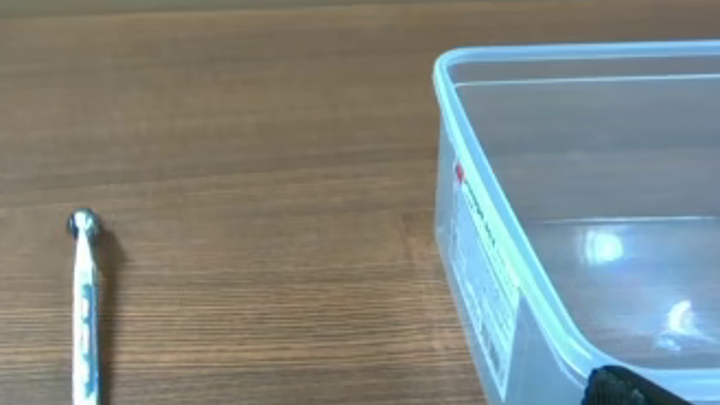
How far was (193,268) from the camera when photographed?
347 millimetres

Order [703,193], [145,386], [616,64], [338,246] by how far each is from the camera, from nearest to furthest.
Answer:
[145,386], [616,64], [338,246], [703,193]

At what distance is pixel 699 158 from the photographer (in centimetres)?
37.9

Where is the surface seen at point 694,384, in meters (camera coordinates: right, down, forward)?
(0.083, 0.045, 0.197)

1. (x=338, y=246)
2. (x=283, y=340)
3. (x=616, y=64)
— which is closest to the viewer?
(x=283, y=340)

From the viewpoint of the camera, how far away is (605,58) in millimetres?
335

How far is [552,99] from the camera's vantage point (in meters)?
0.342

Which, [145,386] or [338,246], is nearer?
[145,386]

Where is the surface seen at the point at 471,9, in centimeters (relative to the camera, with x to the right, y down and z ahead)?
(9.2, -16.3, 60.9)

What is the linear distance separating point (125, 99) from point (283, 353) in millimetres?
243

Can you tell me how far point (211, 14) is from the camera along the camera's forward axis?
580mm

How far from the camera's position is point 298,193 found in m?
0.399

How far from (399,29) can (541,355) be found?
1.303 ft

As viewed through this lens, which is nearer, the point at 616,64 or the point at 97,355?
the point at 97,355

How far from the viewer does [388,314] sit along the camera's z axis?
1.094 feet

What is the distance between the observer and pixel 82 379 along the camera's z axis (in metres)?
0.279

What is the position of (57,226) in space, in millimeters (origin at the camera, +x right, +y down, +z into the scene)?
(-161, 13, 363)

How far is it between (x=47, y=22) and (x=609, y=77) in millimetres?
442

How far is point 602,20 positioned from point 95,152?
41.9cm

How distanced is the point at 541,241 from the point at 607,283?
0.037 meters

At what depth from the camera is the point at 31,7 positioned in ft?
1.851

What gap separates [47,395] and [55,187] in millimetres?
145

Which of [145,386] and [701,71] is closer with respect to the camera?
[145,386]
